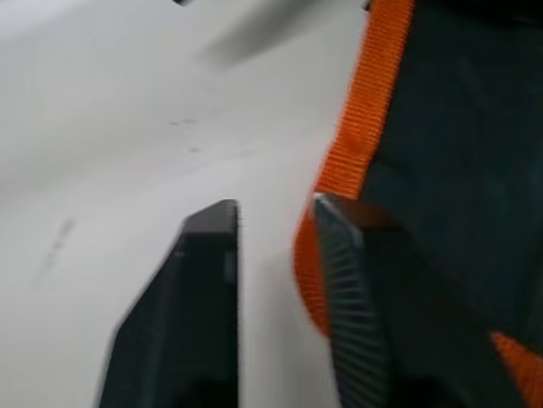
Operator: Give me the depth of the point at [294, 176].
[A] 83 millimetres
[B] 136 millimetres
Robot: [B] 136 millimetres
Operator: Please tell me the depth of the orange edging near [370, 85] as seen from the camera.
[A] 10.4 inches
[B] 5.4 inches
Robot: [B] 5.4 inches
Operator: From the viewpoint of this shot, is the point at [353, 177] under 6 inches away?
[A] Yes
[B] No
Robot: [A] Yes
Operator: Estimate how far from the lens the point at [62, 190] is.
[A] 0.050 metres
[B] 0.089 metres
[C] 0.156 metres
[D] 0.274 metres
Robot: [C] 0.156 metres
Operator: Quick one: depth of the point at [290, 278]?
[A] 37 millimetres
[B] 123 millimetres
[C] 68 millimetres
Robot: [B] 123 millimetres
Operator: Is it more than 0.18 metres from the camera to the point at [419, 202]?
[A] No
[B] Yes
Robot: [A] No
